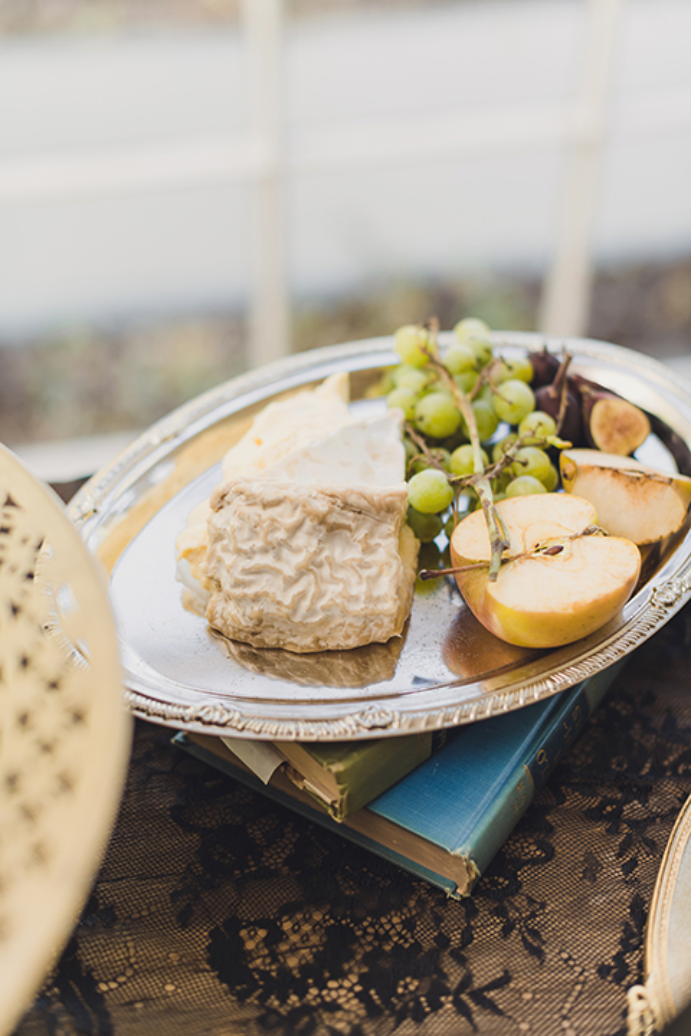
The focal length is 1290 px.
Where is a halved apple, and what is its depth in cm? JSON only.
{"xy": [544, 570], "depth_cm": 50.2}
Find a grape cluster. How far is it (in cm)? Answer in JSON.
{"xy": [452, 433], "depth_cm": 62.1}
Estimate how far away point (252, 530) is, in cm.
50.7
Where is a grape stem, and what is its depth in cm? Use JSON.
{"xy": [477, 468], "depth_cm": 56.6}
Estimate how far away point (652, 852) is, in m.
0.493
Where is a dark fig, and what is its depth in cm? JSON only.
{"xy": [562, 403], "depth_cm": 61.5}
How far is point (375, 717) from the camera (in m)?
0.468
